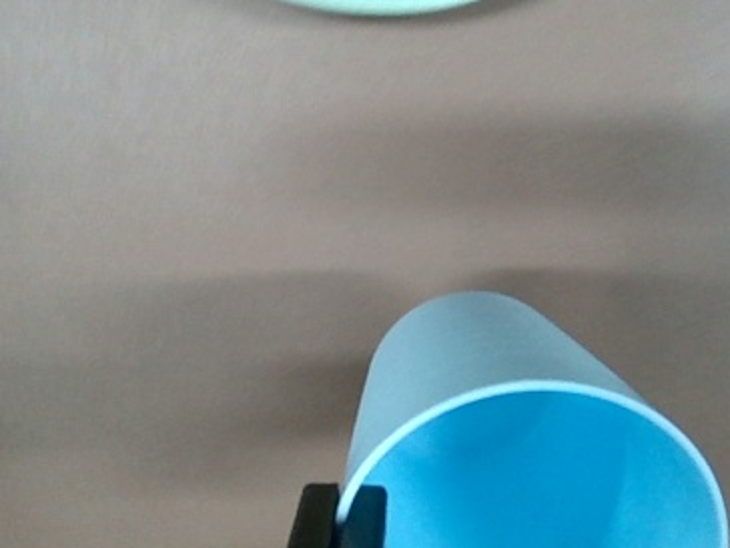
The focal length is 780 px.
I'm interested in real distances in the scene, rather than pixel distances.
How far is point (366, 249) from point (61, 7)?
0.414 ft

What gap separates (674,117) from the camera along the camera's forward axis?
25.8cm

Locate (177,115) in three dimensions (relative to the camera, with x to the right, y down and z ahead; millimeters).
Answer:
(-62, -52, 258)

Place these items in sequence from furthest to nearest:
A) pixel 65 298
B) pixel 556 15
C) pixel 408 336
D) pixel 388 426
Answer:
pixel 65 298, pixel 556 15, pixel 408 336, pixel 388 426

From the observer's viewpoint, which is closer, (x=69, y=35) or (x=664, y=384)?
(x=69, y=35)

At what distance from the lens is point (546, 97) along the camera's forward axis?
0.26 m

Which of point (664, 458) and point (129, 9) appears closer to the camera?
point (664, 458)

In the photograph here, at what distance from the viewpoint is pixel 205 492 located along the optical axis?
0.29 m

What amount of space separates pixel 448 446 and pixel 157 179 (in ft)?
0.43

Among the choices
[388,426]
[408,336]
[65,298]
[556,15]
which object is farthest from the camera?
[65,298]

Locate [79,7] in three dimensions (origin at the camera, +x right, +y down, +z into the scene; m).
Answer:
(-0.092, -0.086, 0.251)

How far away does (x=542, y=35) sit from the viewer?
25.2 centimetres

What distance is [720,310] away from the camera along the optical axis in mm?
272

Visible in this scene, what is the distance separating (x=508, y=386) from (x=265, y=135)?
0.15 m

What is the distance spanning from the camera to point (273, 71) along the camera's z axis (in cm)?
25.5

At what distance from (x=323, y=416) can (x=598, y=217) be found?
11.9cm

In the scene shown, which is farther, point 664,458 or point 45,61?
point 45,61

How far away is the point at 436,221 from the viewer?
0.27m

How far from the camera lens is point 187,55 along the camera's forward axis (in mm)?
254

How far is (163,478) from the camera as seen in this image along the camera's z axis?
11.24 inches

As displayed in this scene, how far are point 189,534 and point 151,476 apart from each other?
2.7 cm

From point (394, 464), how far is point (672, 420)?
0.376 ft

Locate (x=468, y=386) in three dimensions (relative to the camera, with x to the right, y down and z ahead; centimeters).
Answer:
(1.9, 2.0, 14.0)
